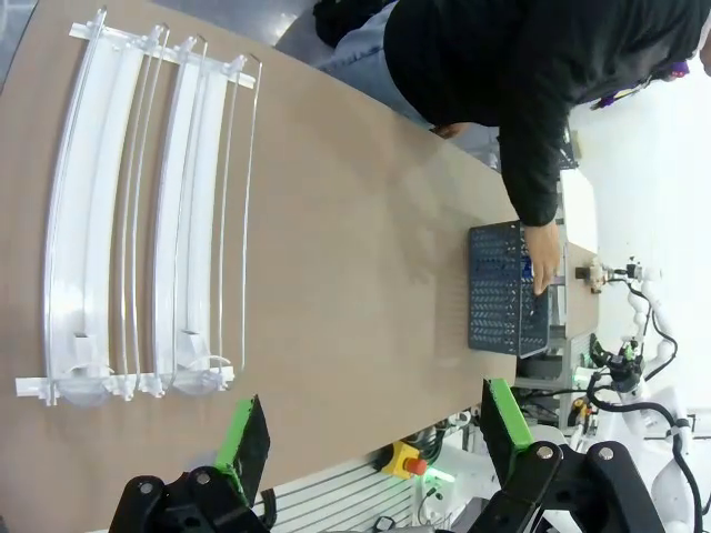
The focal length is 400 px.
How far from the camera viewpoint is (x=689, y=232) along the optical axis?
2.986m

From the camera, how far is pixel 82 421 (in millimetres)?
312

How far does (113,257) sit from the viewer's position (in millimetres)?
343

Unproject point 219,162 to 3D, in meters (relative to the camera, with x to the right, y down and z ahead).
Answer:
(-0.168, -0.144, 0.432)

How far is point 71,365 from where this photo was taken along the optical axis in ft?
0.983

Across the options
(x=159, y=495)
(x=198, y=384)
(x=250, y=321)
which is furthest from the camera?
(x=250, y=321)

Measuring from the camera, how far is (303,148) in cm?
53.0

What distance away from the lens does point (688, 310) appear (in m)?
2.987

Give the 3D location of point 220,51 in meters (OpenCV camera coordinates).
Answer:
(-0.179, -0.294, 0.422)

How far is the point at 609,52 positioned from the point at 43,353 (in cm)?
79.5

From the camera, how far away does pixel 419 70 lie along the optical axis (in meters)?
0.624

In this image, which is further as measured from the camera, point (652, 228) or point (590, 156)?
point (590, 156)

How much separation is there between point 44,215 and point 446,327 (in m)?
0.713

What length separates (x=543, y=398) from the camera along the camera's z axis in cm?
256.5

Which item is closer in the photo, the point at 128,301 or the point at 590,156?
the point at 128,301

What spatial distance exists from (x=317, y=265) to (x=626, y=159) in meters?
4.242

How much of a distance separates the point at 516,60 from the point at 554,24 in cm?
8.6

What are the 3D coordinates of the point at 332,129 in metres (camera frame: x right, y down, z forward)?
(-0.047, -0.236, 0.569)

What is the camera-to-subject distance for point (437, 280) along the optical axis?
2.556ft

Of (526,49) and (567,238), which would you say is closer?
(526,49)

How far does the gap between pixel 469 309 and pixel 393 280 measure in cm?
28.1

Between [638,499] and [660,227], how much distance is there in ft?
14.112

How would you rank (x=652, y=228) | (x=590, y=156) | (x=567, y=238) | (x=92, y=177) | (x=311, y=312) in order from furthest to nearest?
(x=590, y=156) → (x=652, y=228) → (x=567, y=238) → (x=311, y=312) → (x=92, y=177)
